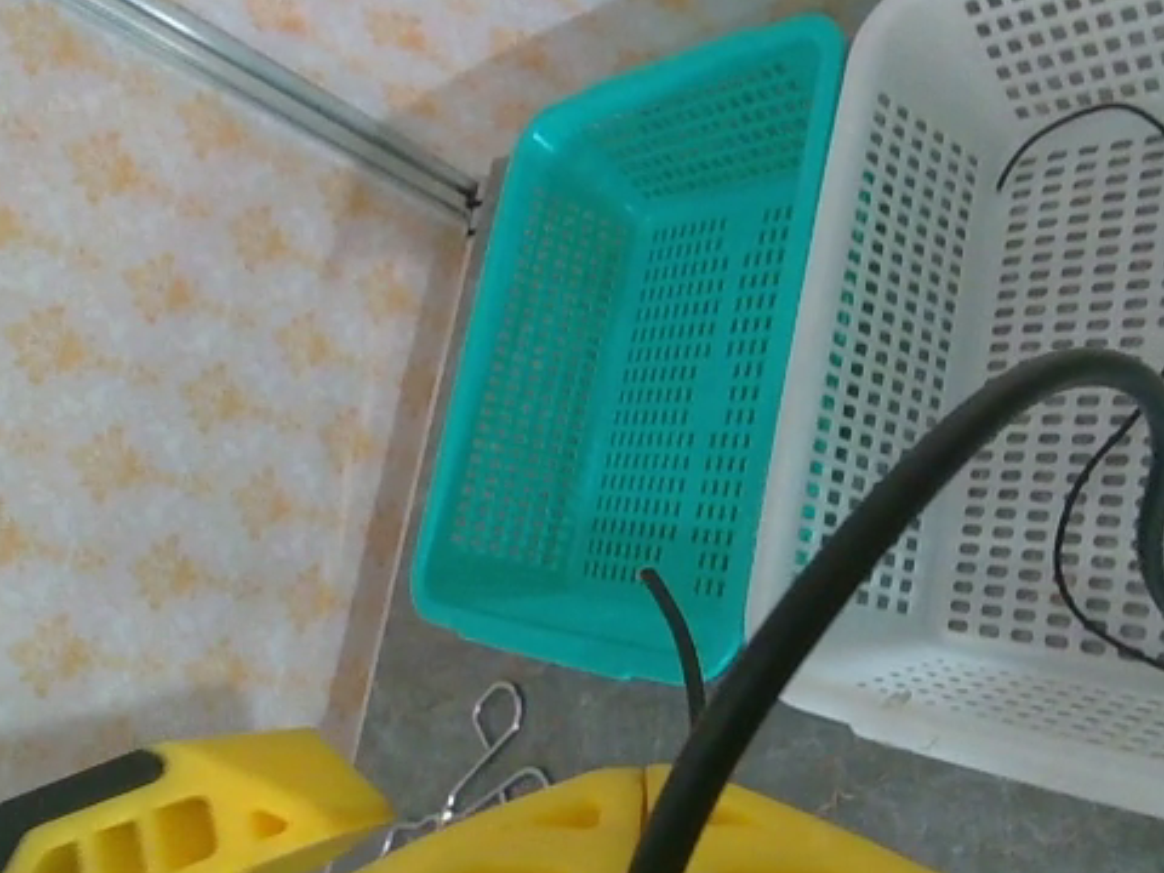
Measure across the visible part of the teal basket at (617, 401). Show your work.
Real size ≈ 35.7 cm
Opposite edges: (566, 666), (673, 59)
Size in pixels = √((673 - 566)² + (666 - 59)²) = 616 px
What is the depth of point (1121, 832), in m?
0.394
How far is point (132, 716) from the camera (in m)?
0.717
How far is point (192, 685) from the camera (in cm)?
75.1
